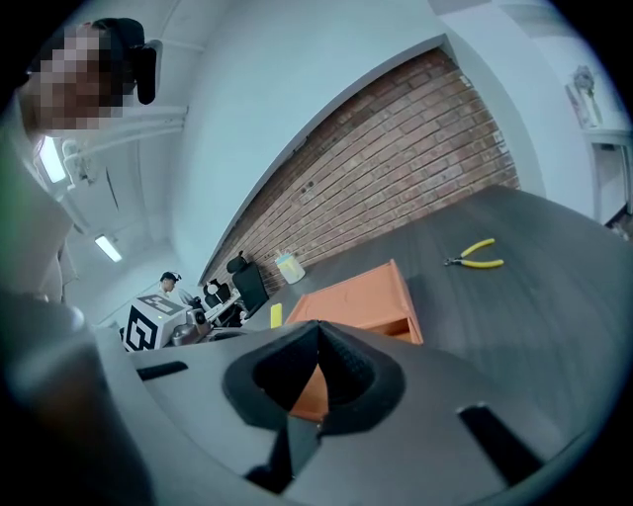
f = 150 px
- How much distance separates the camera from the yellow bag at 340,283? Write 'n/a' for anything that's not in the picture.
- n/a
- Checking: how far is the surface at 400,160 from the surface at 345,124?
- 34.2 cm
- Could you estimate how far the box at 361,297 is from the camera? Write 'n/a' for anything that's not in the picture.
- 24.9 cm
